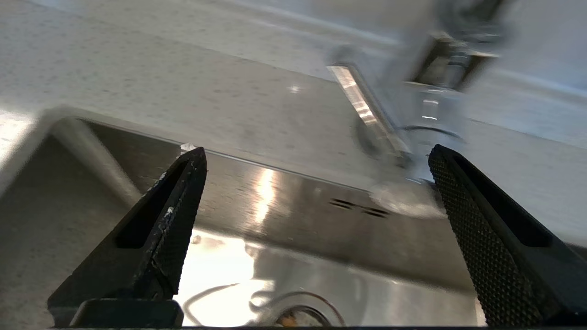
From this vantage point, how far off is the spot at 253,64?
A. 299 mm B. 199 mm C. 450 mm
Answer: A.
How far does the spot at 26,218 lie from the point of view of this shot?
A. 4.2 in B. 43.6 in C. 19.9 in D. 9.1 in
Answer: D.
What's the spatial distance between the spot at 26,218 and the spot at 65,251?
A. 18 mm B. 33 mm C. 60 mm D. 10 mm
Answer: C.
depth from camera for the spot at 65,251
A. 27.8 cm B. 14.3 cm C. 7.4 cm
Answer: A.
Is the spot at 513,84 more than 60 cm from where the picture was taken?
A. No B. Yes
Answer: A.
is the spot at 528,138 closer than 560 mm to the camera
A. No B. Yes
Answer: B.
